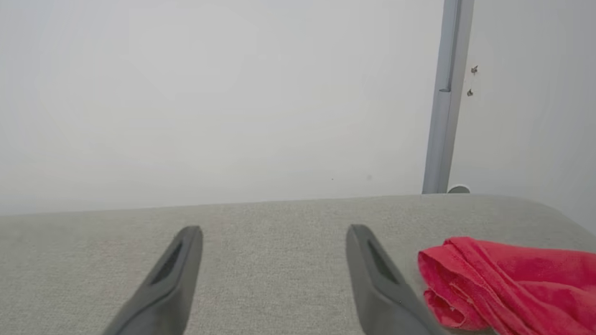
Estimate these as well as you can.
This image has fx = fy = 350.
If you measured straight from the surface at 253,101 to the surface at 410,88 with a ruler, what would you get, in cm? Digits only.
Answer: 25.6
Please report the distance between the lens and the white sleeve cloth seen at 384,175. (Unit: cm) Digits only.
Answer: Not visible.
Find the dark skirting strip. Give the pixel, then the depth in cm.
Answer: Not in the image.
